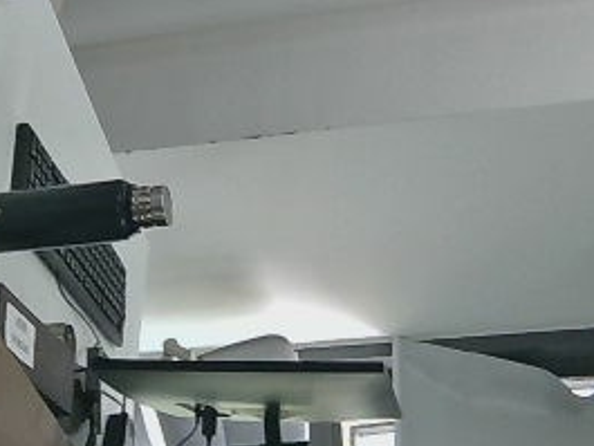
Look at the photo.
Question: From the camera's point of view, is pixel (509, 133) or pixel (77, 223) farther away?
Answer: Pixel (509, 133)

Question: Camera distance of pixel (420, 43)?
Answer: Roughly 2.66 metres

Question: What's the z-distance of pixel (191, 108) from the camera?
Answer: Roughly 2.74 metres

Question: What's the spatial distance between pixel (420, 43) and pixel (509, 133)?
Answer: Roughly 0.35 metres

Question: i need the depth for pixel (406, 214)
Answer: Roughly 2.70 metres

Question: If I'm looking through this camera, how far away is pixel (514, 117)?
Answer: Roughly 2.44 metres

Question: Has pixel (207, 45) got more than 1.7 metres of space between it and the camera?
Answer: Yes

